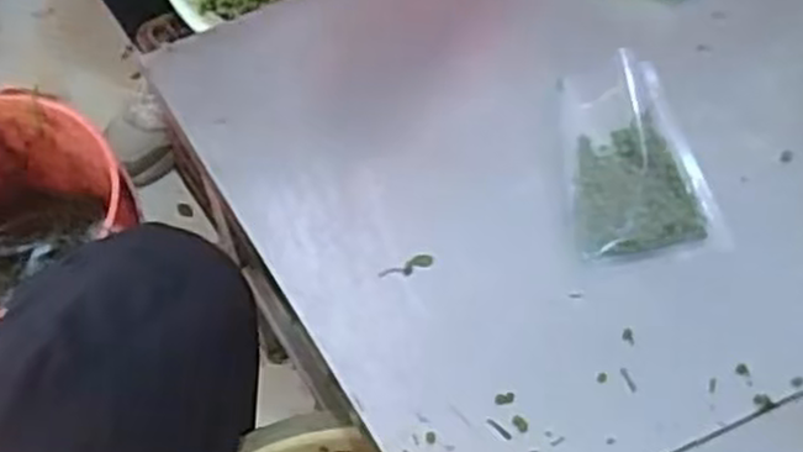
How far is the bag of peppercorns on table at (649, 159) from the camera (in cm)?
61.0
